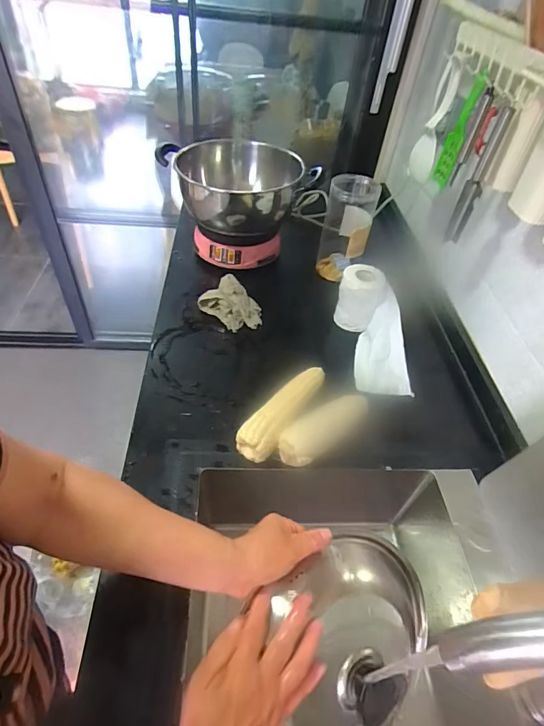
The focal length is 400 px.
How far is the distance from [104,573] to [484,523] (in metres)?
0.49

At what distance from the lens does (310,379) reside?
676mm

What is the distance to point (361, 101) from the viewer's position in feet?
3.90

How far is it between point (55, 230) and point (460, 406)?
1.41 meters

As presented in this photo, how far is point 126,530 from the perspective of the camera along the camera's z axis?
35.4cm

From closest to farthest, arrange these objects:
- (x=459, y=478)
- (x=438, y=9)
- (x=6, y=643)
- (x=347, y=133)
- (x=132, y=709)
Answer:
(x=6, y=643) < (x=132, y=709) < (x=459, y=478) < (x=438, y=9) < (x=347, y=133)

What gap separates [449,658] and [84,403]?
1.63 m

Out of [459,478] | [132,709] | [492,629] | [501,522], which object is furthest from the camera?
[459,478]

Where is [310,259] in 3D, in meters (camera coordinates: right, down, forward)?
(0.099, -0.265, 1.058)

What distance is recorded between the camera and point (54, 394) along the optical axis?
1.62 m

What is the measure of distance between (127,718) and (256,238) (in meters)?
0.79

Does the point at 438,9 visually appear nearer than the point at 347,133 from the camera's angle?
Yes

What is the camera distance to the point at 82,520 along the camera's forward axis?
345 mm

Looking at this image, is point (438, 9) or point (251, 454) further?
point (438, 9)

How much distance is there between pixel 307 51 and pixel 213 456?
1.18 metres

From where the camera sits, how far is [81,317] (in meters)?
1.64

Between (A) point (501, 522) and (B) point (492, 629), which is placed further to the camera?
(A) point (501, 522)

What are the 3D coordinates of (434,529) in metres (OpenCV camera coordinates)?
(0.279, 0.286, 0.689)

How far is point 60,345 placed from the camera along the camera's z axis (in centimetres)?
168.6

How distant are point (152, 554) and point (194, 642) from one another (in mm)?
159

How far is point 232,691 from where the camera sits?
335 millimetres

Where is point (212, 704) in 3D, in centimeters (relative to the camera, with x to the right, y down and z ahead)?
(-5.1, 28.9, 33.0)

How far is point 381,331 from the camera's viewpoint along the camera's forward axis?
74.2 cm
